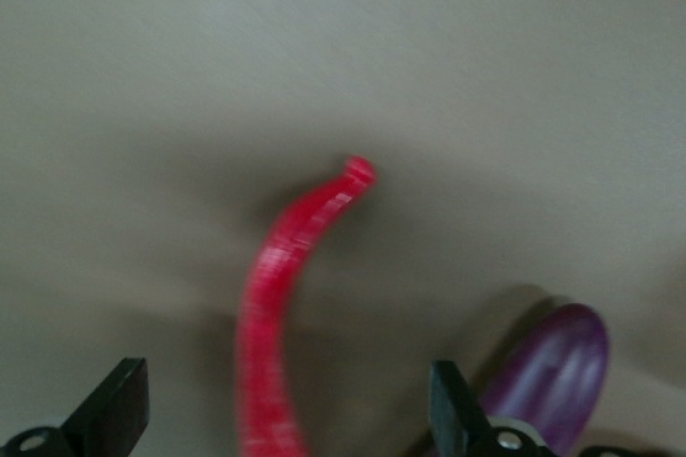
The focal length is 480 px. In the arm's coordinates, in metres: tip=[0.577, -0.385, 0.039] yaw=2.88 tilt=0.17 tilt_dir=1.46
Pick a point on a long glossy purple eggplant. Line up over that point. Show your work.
Long glossy purple eggplant: at (547, 384)
Going straight down, the gripper lands at: (293, 302)
Offset right in the picture: about 0.102 m
Offset up in the picture: about -0.025 m
Picture right, in the arm's axes = (cos(yaw), sin(yaw)) = (cos(2.88), sin(2.88)) = (-0.966, 0.259)
Picture up, in the arm's axes = (-sin(yaw), cos(yaw)) = (-0.259, -0.966)
Move = offset right * picture right + offset up * picture up = 0.102 * (-0.966, 0.259) + (-0.025) * (-0.259, -0.966) = (-0.092, 0.051) m
Goal = tip + move = (0.577, -0.385) + (-0.092, 0.051) = (0.485, -0.334) m
Length of the move = sqrt((-0.092)^2 + 0.051^2) = 0.105 m
Lined up already (within 0.02 m)? 0.105 >= 0.02, so no
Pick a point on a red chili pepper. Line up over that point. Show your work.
Red chili pepper: at (271, 442)
Going straight down, the gripper lands at: (293, 302)
Offset right in the picture: about -0.012 m
Offset up in the picture: about -0.065 m
Picture right, in the arm's axes = (cos(yaw), sin(yaw)) = (cos(2.88), sin(2.88)) = (-0.966, 0.259)
Picture up, in the arm's axes = (-sin(yaw), cos(yaw)) = (-0.259, -0.966)
Move = offset right * picture right + offset up * picture up = -0.012 * (-0.966, 0.259) + (-0.065) * (-0.259, -0.966) = (0.028, 0.060) m
Goal = tip + move = (0.577, -0.385) + (0.028, 0.060) = (0.605, -0.325) m
Length of the move = sqrt(0.028^2 + 0.060^2) = 0.066 m
Lined up already (within 0.02 m)? 0.066 >= 0.02, so no
